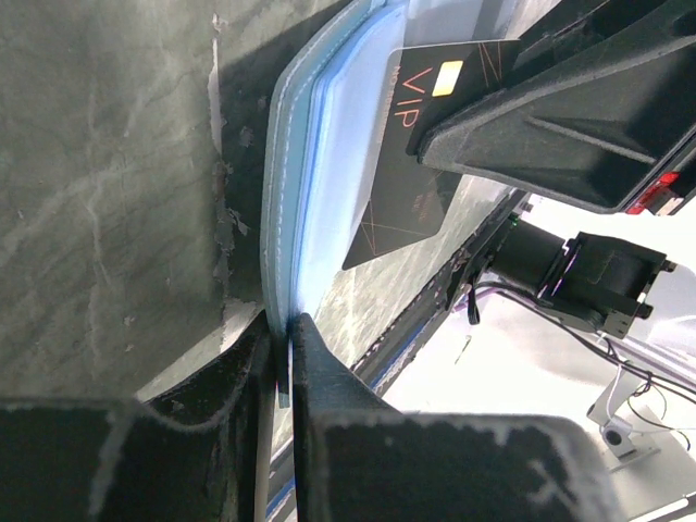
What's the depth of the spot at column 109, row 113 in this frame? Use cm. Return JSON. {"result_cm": 7.9}
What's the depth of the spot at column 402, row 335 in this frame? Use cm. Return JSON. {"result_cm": 38.5}
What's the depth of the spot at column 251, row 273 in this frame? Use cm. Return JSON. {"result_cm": 14.5}
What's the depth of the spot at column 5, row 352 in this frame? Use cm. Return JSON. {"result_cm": 8.3}
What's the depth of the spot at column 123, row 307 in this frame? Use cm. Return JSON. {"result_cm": 10.4}
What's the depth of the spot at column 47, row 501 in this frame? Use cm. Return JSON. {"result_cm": 2.8}
